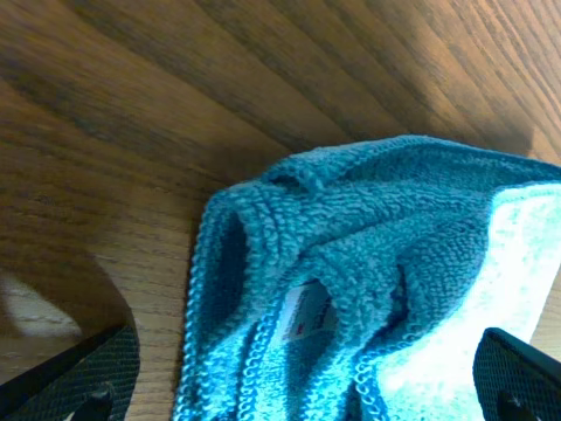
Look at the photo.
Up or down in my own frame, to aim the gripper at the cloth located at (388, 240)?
up
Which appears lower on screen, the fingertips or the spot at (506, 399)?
the spot at (506, 399)
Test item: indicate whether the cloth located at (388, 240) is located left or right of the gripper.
right
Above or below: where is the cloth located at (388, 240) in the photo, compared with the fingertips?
above
